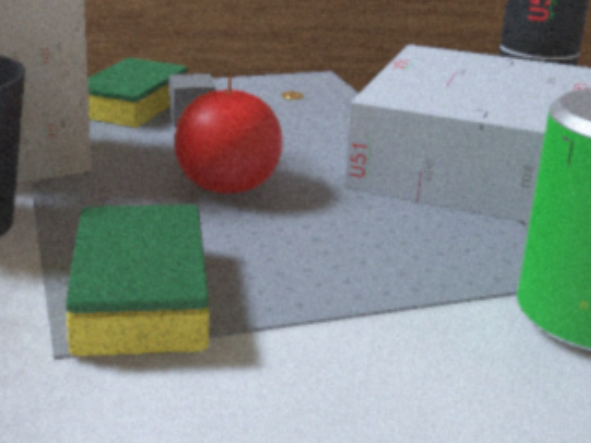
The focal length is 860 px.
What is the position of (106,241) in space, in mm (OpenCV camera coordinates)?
(-95, 10, 428)

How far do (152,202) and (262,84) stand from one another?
258 millimetres

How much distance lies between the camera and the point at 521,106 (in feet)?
1.80

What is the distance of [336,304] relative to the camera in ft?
1.46

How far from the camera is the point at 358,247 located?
19.66 inches

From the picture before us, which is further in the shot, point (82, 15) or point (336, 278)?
point (82, 15)

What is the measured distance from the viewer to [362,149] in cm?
55.5

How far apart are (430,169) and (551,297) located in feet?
0.49

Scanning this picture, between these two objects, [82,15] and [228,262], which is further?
[82,15]

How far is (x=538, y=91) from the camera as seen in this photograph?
1.898 ft

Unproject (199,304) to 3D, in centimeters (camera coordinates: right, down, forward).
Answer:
(-4.3, 3.7, 38.7)

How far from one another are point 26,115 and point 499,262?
30.0 centimetres

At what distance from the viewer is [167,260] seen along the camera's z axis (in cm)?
41.5

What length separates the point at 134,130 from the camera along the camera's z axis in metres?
0.65

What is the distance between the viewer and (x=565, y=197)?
39.5 cm

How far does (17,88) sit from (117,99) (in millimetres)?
187
